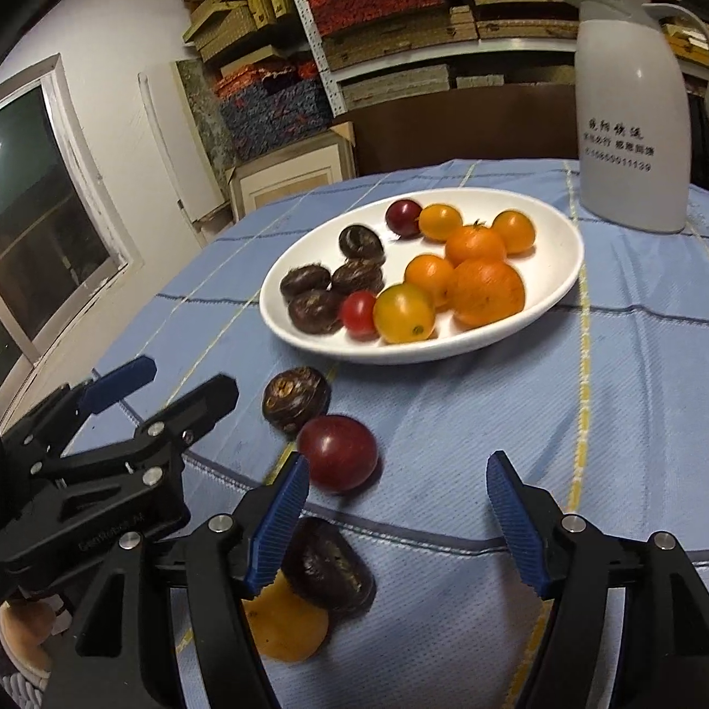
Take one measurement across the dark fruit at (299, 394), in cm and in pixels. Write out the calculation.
Physical size ≈ 4.3 cm
Edges: (266, 419), (324, 376)
Apparent size = √((324 - 266)² + (419 - 376)²) = 72 px
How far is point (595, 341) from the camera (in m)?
0.184
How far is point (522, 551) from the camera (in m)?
0.077
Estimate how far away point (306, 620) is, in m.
0.098
